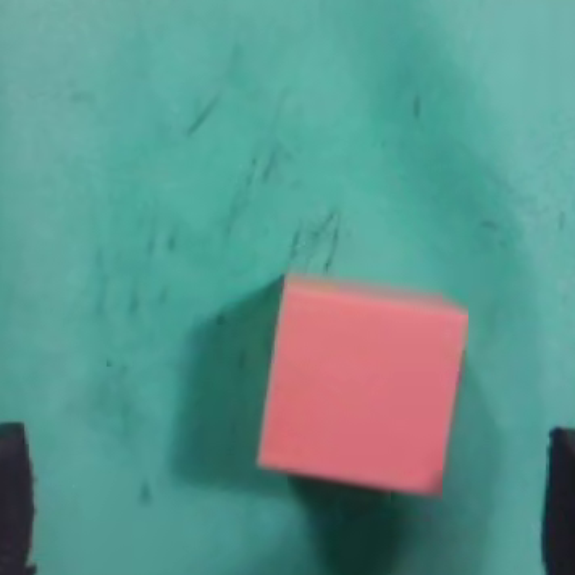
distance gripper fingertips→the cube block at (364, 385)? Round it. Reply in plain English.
2cm away.

